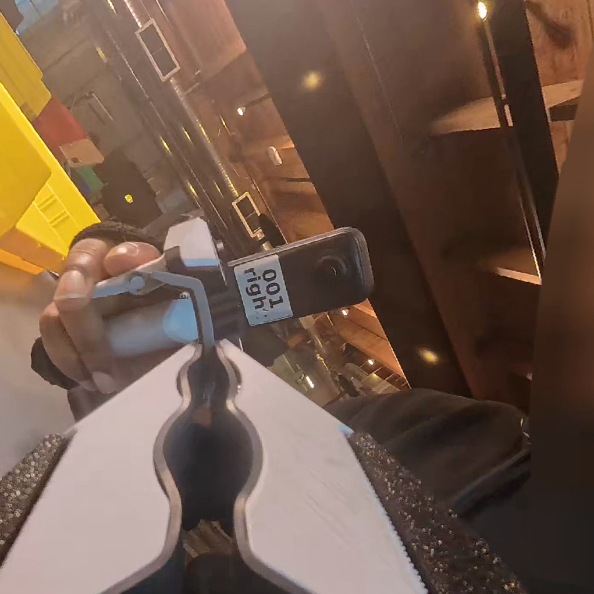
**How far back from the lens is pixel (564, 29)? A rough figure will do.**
That's 3.2 metres.

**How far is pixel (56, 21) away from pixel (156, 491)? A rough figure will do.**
5.9 metres or so.

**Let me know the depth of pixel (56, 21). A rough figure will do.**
Pixel (56, 21) sits about 4.8 metres away.

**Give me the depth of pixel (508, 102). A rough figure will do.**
Close to 3.2 metres.

